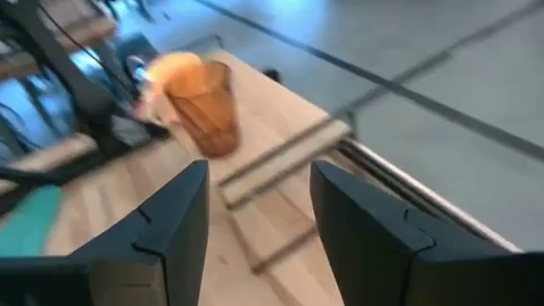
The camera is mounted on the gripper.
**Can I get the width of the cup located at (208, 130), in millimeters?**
73

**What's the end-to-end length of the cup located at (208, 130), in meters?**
0.127

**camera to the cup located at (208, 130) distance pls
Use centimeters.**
47.7

